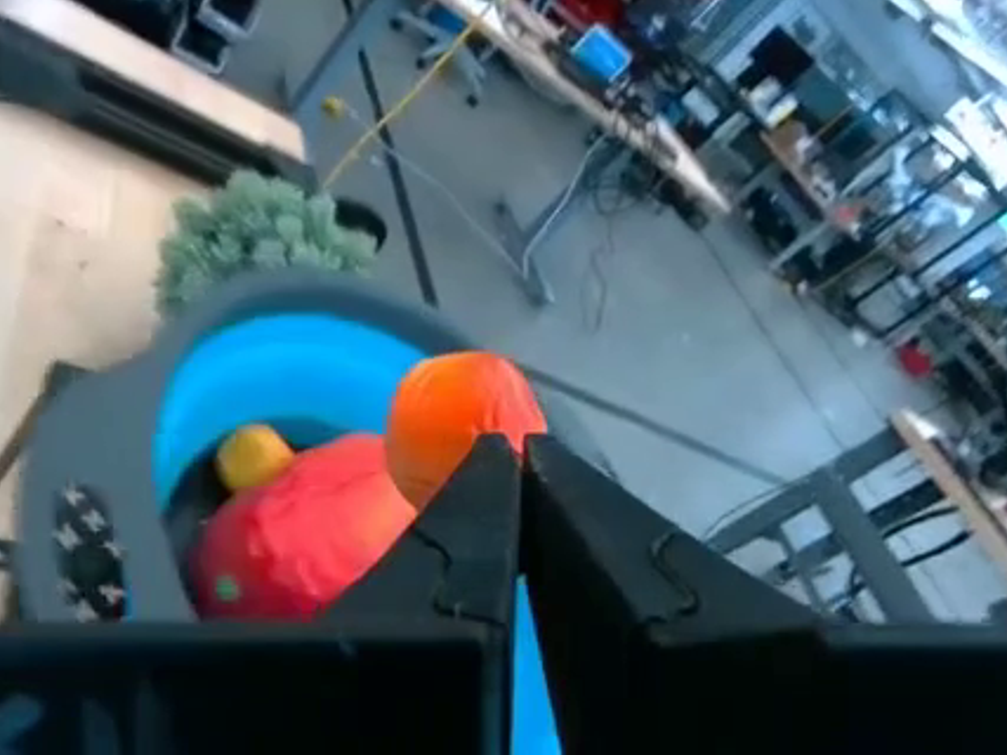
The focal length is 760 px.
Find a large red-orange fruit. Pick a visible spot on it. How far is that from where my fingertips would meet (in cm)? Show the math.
Where the fingertips would meet: pixel (511, 465), depth ≈ 10.9 cm
Large red-orange fruit: pixel (463, 399), depth ≈ 12.4 cm
Forward = object depth − fingertip depth = 12.4 − 10.9 = 1.5 cm
Right of the fingertips ≈ -0.6 cm
Down from the fingertips ≈ -0.8 cm
Distance = √(forward² + right² + down²) = √(1.5² + (-0.6)² + (-0.8)²) = 1.8 cm
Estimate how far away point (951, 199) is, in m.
5.096
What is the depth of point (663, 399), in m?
3.327
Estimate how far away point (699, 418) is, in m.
3.468
